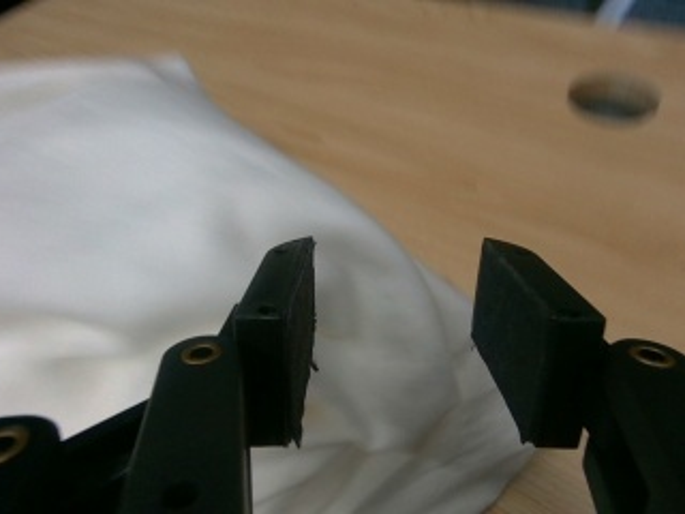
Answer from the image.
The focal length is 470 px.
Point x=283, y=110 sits 31 centimetres from the camera.
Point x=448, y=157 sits 26 centimetres from the camera.
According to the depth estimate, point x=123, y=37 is 41 centimetres from the camera.
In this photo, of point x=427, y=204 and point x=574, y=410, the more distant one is point x=427, y=204.
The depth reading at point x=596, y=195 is 22 centimetres.
